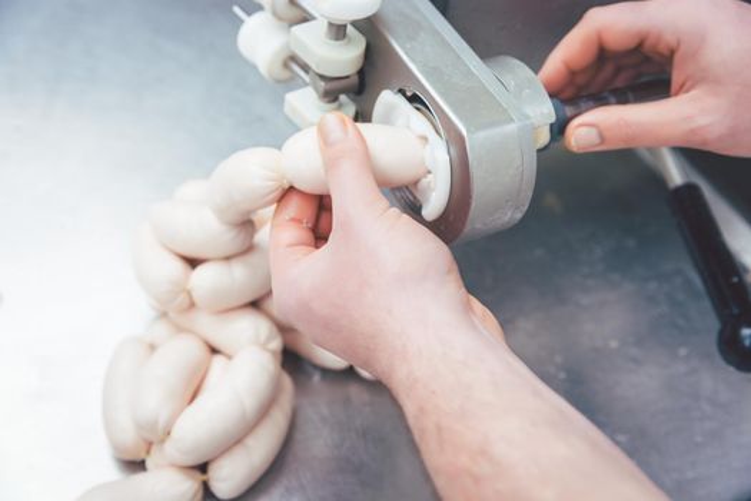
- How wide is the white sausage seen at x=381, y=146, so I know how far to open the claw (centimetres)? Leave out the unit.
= 3.8
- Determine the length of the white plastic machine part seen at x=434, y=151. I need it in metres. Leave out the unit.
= 0.078
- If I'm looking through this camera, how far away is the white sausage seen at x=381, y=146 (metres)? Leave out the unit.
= 0.684
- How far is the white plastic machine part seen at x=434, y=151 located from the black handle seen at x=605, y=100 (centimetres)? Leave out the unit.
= 15.9
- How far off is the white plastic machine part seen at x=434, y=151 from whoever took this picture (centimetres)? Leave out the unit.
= 68.0
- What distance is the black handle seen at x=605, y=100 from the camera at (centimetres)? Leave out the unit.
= 77.7
